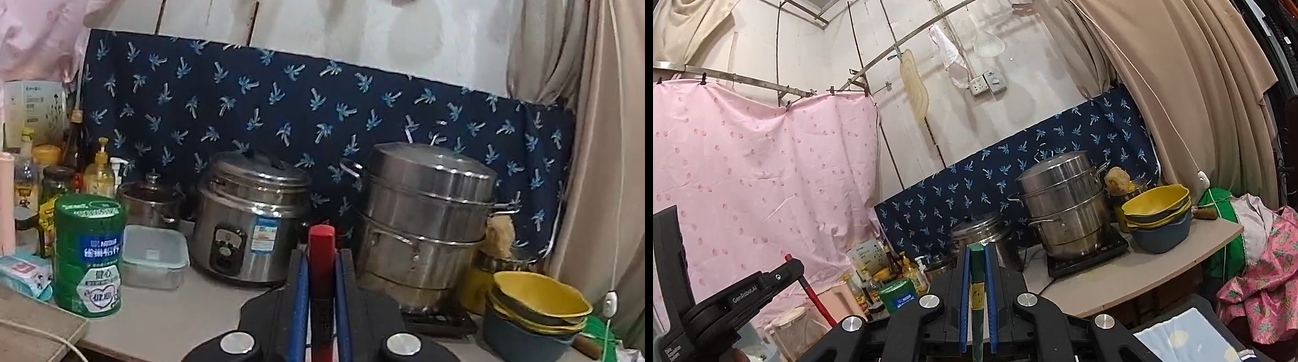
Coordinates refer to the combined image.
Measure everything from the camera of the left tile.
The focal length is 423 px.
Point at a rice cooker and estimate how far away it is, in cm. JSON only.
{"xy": [247, 225], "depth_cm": 83.4}
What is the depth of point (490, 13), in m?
1.216
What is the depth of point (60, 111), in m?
1.014
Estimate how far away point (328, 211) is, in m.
1.154
